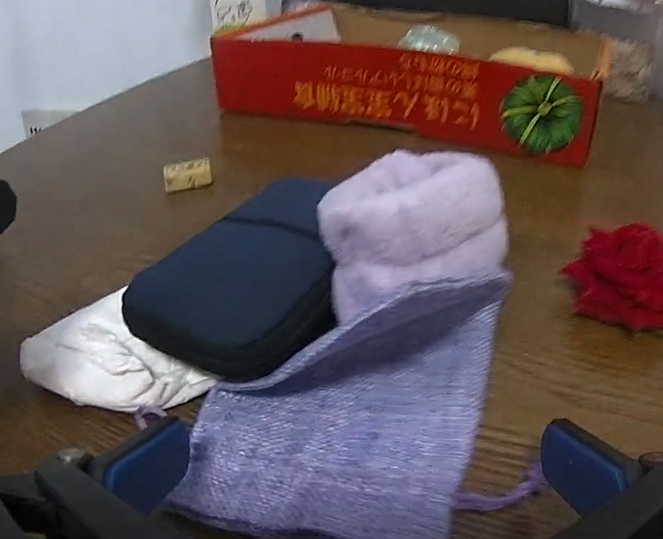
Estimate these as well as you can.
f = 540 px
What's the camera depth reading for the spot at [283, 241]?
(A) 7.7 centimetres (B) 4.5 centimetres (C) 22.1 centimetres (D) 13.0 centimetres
(C)

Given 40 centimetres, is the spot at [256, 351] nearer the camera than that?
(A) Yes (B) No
(A)

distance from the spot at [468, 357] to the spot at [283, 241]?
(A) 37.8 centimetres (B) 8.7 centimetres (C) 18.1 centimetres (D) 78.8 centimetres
(B)

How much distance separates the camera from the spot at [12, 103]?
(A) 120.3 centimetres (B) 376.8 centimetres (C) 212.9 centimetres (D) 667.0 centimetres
(A)

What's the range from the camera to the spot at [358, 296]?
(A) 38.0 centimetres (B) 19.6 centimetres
(B)

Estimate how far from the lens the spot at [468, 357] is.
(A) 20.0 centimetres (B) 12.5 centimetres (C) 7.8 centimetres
(A)

